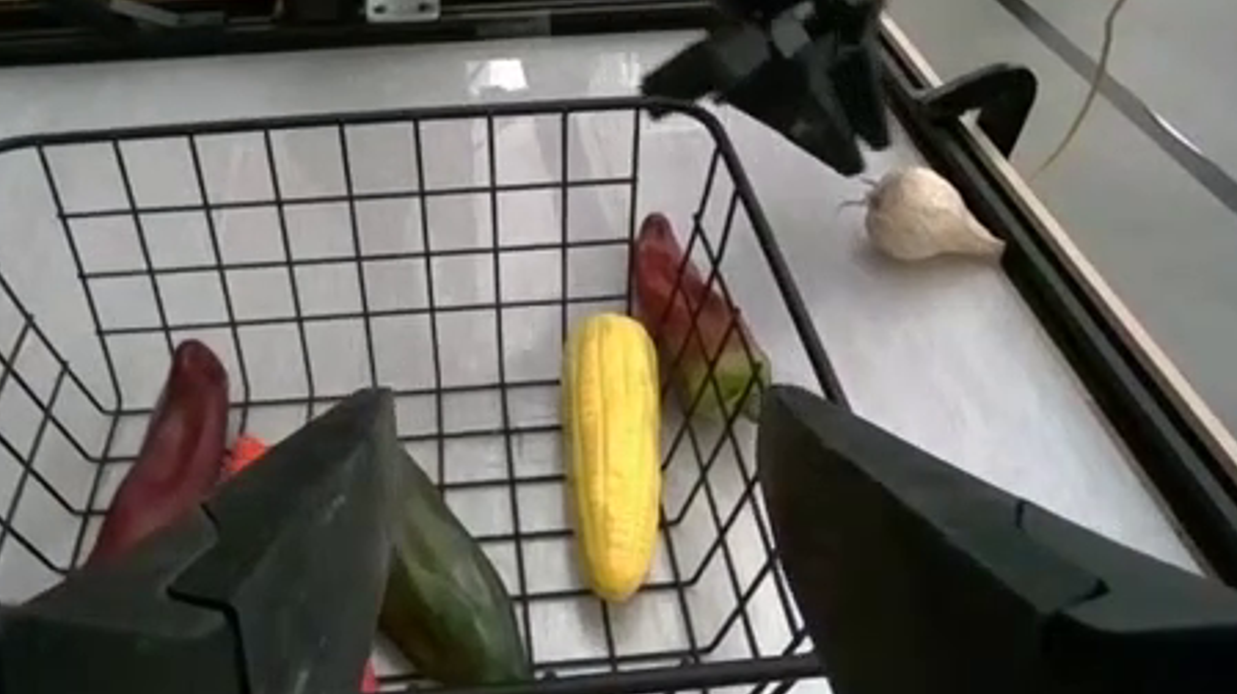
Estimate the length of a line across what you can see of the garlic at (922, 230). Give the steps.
Physical size ≈ 4.1 cm
Edge pixels: (893, 257), (959, 198)
Size in pixels = √((959 − 893)² + (257 − 198)²) = 89 px
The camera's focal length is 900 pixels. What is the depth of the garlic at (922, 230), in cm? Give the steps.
Distance from the camera = focal length × physical size ÷ size in pixels = 900 × 4.1 ÷ 89 = 41.5 cm
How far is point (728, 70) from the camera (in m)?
0.377
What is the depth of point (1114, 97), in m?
2.148
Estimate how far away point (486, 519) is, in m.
0.353
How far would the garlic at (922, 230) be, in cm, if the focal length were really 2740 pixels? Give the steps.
Distance from the camera = focal length × physical size ÷ size in pixels = 2740 × 4.1 ÷ 89 = 126.2 cm
